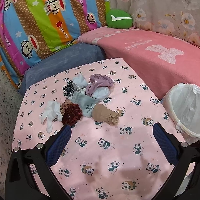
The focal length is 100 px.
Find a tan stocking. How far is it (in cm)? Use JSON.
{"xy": [106, 116], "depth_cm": 28.4}
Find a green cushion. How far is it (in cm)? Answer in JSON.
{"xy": [119, 18], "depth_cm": 96.9}
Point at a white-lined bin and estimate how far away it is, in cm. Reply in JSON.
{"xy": [191, 111], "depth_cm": 38.7}
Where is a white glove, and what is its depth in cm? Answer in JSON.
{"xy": [50, 115], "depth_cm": 30.9}
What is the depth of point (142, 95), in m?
0.36
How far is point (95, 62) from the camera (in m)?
0.57
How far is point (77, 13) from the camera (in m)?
0.72
